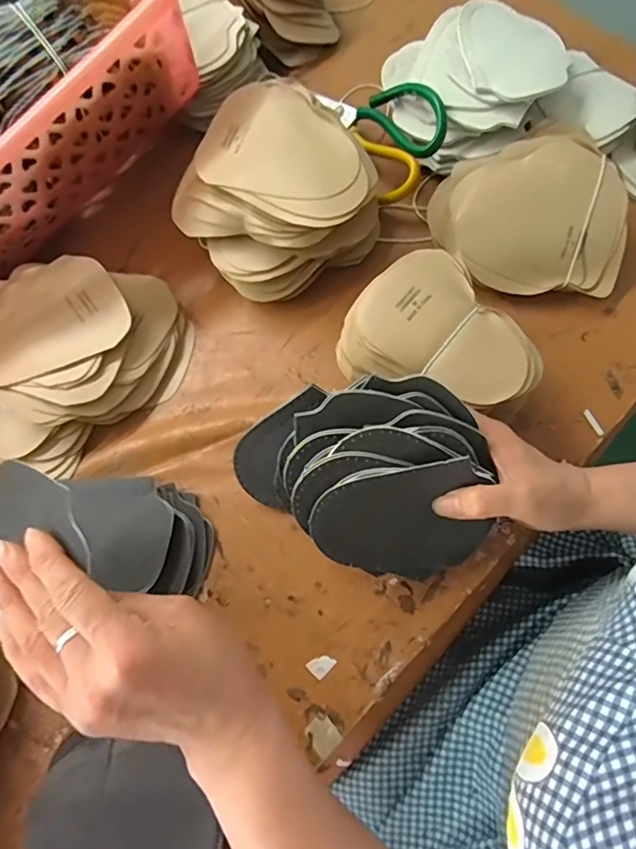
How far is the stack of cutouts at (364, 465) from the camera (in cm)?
36.0
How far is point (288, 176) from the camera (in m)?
0.402
